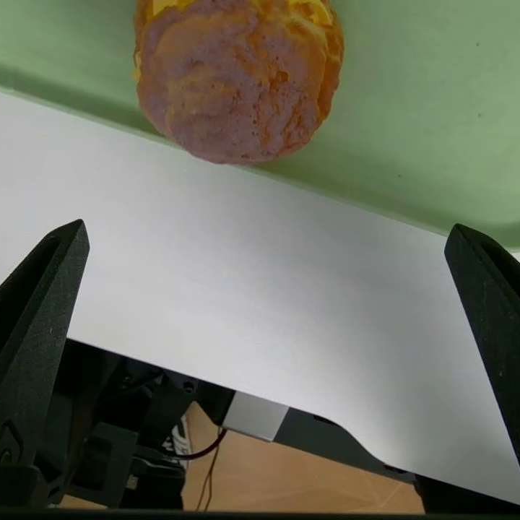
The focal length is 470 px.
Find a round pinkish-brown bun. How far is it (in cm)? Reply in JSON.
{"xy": [240, 79], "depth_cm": 14.2}
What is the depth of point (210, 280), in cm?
25.0
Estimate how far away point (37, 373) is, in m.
0.10
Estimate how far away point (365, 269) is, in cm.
23.4
